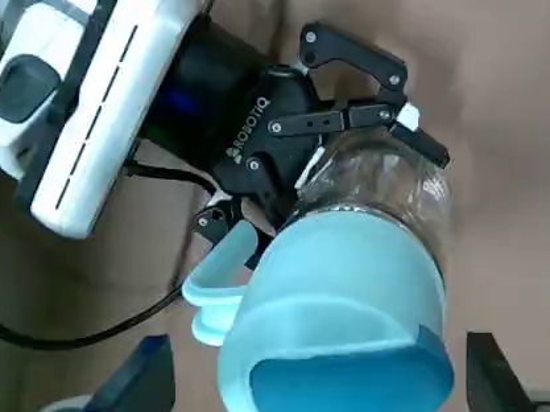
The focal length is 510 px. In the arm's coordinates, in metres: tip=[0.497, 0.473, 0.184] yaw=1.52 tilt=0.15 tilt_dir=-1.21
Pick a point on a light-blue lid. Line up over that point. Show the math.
Light-blue lid: pixel (330, 350)
Spot straight below the gripper: (323, 339)
Offset right in the image: about 0.007 m
Offset up in the image: about 0.012 m (as if seen from straight overhead; perspective puts the point's pixel below the landing spot)
Image right, in the arm's axes = (cos(yaw), sin(yaw)) = (cos(1.52), sin(1.52)) = (0.051, 0.999)
Image up, in the arm's axes = (-sin(yaw), cos(yaw)) = (-0.999, 0.051)
Move = offset right * image right + offset up * image up = 0.007 * (0.051, 0.999) + 0.012 * (-0.999, 0.051) = (-0.012, 0.008) m
New position = tip + move = (0.497, 0.473) + (-0.012, 0.008) = (0.485, 0.481) m
Length of the move = sqrt((-0.012)^2 + 0.008^2) = 0.014 m
Already lined up (within 0.02 m)? 0.014 < 0.02, so yes
